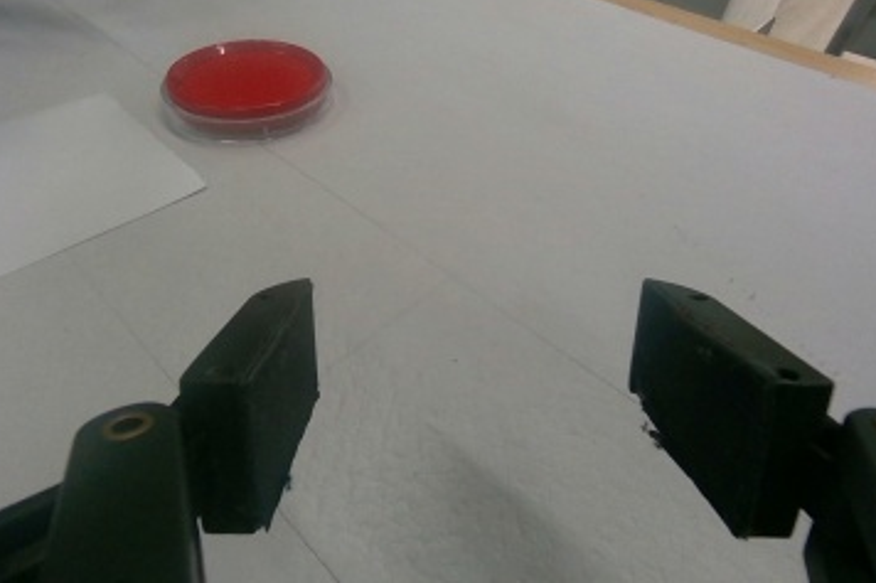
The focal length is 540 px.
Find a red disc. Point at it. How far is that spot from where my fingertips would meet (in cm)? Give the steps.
Where the fingertips would meet: pixel (469, 318), depth ≈ 11.2 cm
Red disc: pixel (244, 79), depth ≈ 25.8 cm
Forward = object depth - fingertip depth = 25.8 - 11.2 = 14.6 cm
Right of the fingertips ≈ -9.7 cm
Down from the fingertips ≈ -10.7 cm
Total distance = √(forward² + right² + down²) = √(14.6² + (-9.7)² + (-10.7)²) = 20.5 cm
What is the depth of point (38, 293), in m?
0.176
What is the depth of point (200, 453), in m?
0.069
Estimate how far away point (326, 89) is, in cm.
25.6
